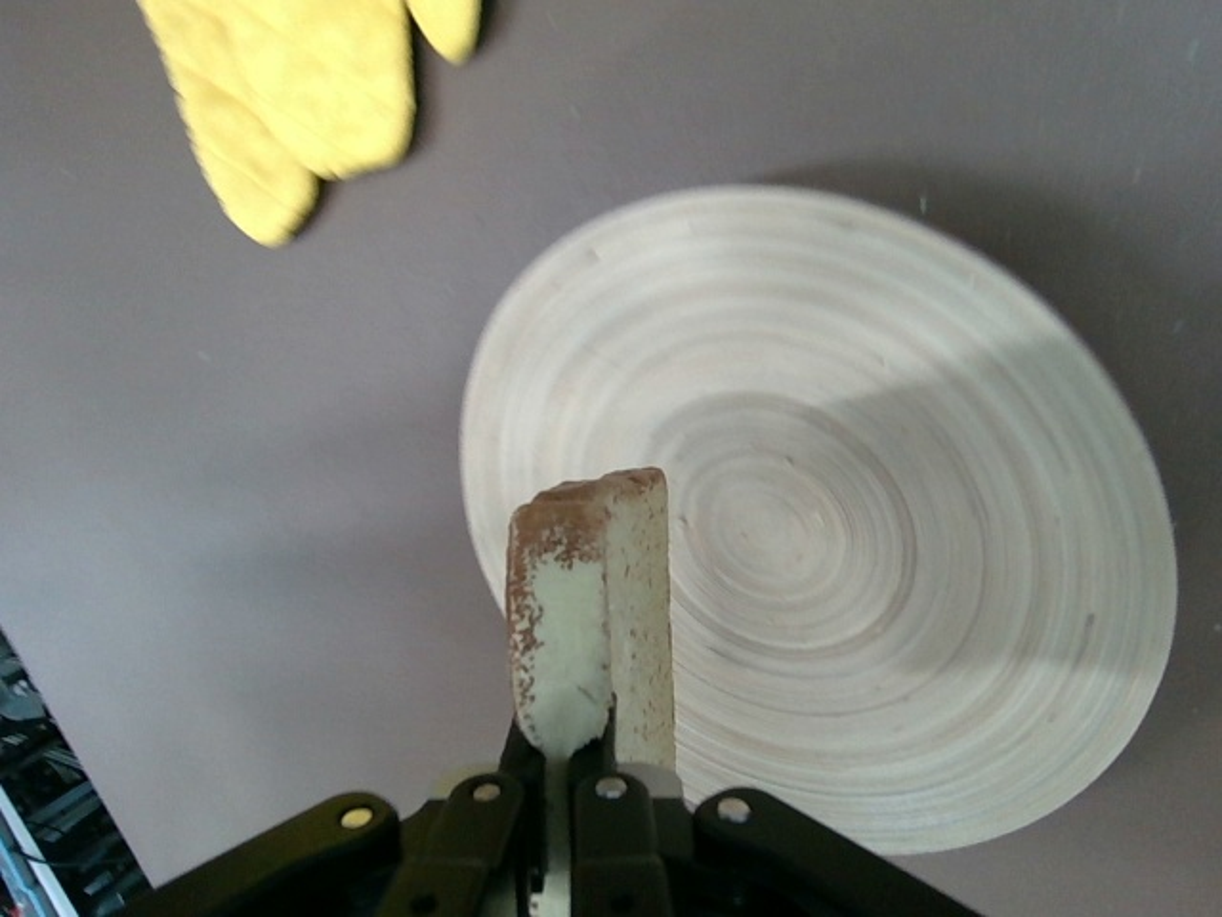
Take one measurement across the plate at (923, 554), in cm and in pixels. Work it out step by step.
True span ~ 30.5 cm
Opposite edges: (565, 238), (1091, 781)
Apparent span = sqrt((1091 - 565)**2 + (781 - 238)**2) = 756 px
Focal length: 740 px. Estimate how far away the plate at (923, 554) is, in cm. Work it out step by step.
Distance = focal length * true span / apparent span = 740 * 30.5 / 756 = 29.9 cm
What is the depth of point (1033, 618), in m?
0.28
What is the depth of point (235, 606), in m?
0.69
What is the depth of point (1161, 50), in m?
0.21
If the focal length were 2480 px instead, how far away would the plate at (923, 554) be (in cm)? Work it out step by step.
Distance = focal length * true span / apparent span = 2480 * 30.5 / 756 = 100.1 cm
